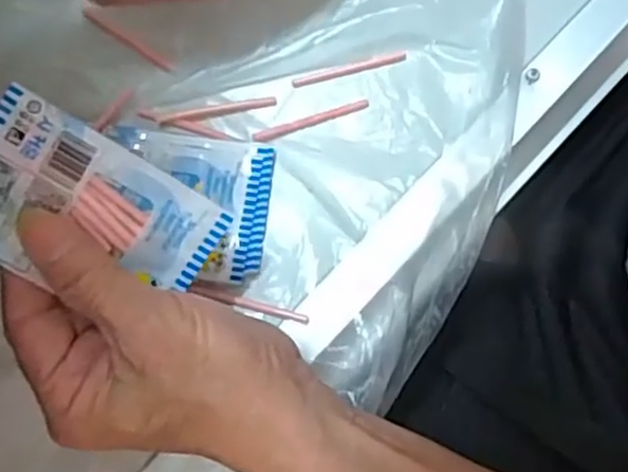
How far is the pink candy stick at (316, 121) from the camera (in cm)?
38.5
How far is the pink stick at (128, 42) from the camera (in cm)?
39.5
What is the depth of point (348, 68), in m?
0.393
